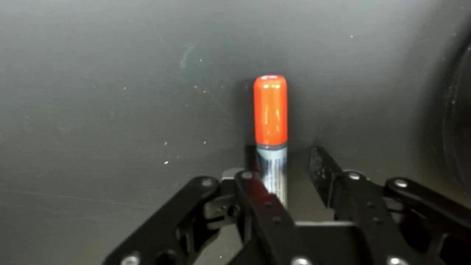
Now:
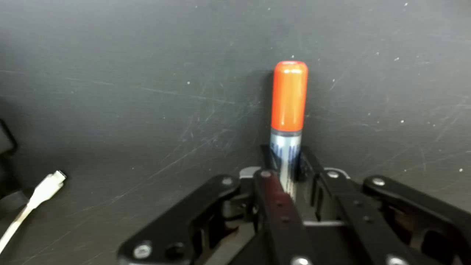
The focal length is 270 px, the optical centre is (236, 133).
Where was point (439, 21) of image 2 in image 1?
hidden
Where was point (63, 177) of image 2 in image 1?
out of view
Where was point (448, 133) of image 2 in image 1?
out of view
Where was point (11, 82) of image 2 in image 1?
out of view
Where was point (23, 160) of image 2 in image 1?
out of view
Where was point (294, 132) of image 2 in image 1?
moved
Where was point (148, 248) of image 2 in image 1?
on the gripper
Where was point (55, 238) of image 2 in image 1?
out of view
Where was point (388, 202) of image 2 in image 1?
on the gripper
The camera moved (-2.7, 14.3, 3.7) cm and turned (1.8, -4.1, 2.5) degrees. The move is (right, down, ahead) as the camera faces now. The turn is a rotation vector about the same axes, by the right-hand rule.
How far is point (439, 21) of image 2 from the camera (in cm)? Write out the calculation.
Match in image 1: hidden, so can't triangulate
Estimated depth ≈ 15.2 cm
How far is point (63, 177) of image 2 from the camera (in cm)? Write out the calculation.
Match in image 1: out of view, so can't triangulate
Estimated depth ≈ 18.8 cm
